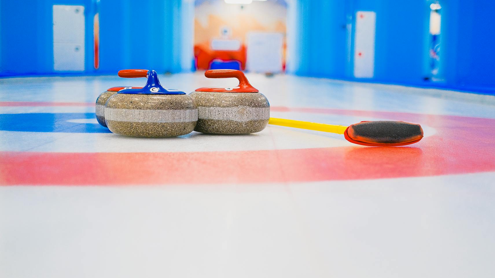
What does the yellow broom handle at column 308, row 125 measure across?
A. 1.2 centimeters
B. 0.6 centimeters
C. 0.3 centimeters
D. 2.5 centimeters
D. 2.5 centimeters
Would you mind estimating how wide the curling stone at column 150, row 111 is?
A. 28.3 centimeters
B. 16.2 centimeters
A. 28.3 centimeters
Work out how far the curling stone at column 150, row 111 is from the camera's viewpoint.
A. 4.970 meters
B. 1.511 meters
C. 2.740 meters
C. 2.740 meters
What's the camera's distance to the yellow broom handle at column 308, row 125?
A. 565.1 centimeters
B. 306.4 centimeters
B. 306.4 centimeters
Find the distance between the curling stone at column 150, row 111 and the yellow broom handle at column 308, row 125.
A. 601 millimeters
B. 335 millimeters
A. 601 millimeters
